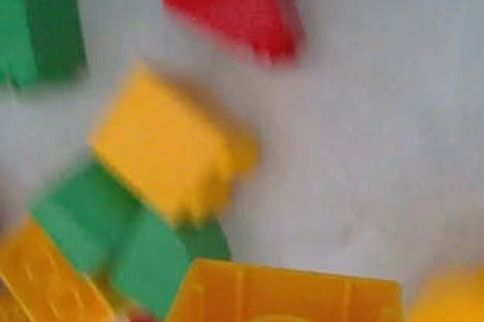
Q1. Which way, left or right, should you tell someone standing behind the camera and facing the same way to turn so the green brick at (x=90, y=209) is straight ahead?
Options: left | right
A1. left

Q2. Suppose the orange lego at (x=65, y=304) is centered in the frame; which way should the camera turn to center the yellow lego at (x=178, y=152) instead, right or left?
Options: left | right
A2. right

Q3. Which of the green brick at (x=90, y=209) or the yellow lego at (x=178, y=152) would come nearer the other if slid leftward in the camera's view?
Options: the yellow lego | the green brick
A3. the yellow lego

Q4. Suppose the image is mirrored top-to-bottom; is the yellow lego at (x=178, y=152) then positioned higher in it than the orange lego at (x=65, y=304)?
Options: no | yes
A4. no

